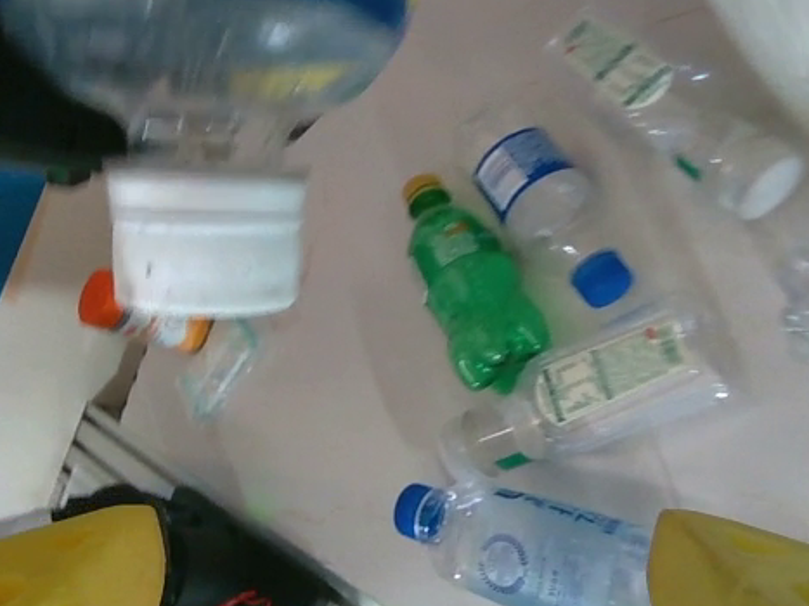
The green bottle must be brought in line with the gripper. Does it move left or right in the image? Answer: Left
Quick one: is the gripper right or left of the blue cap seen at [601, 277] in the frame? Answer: Left
